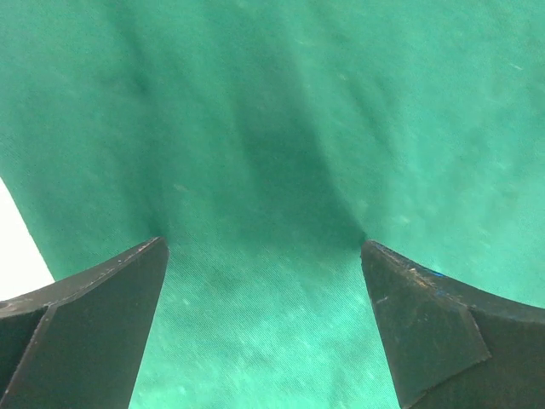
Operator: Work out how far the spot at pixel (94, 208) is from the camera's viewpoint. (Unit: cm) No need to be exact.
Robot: 15
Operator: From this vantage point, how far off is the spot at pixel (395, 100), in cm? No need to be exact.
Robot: 13
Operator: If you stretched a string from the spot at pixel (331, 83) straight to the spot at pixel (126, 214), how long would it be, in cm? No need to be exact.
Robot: 10
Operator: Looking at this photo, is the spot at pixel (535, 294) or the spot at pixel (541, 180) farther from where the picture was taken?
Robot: spot at pixel (535, 294)
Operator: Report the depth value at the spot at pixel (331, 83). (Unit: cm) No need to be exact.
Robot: 13
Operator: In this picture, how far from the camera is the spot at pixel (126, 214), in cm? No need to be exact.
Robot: 15
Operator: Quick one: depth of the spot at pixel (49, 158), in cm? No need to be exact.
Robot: 14
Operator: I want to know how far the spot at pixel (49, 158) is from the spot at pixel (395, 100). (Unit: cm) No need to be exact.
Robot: 15
